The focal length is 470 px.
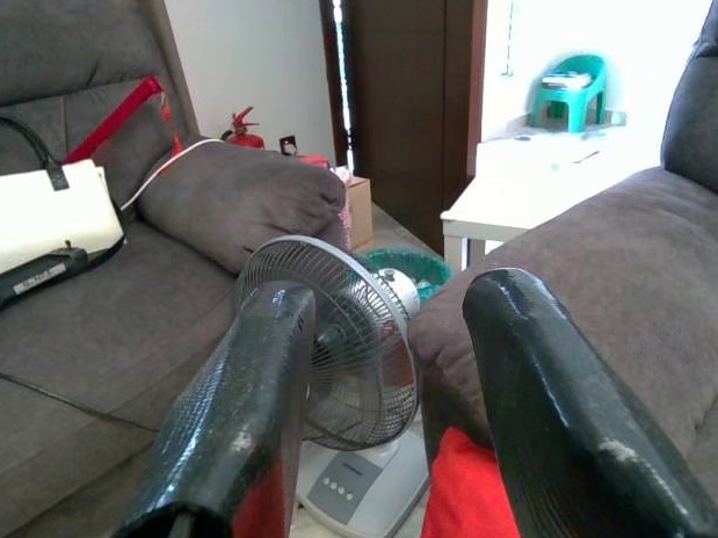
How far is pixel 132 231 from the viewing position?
3.335ft

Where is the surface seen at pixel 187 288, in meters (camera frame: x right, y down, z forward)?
(-0.296, 0.033, 0.807)

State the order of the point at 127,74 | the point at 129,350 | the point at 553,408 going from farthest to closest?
the point at 127,74, the point at 129,350, the point at 553,408

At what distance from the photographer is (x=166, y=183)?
3.348 ft

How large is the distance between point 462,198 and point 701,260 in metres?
0.717

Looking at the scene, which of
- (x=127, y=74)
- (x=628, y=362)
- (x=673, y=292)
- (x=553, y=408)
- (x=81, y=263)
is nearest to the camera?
(x=553, y=408)

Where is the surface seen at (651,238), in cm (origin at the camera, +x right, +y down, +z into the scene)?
(37.1, -3.9, 59.3)

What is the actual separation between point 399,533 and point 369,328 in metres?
0.444

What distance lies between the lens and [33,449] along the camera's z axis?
25.17 inches

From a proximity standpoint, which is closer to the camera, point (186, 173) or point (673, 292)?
point (673, 292)

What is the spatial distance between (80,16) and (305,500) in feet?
3.682

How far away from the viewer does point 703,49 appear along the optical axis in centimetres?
75.7

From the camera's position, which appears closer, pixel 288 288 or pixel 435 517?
pixel 288 288

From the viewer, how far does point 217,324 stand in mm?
790

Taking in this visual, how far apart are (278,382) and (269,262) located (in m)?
0.612

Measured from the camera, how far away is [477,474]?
0.458 metres

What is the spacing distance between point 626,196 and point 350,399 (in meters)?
0.518

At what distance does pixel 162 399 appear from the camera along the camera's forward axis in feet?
2.450

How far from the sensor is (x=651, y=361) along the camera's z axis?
1.483 ft

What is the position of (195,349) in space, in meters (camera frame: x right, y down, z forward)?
(-0.268, 0.132, 0.767)

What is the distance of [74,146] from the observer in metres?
0.998

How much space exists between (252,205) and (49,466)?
49.4 cm

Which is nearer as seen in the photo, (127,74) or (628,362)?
(628,362)
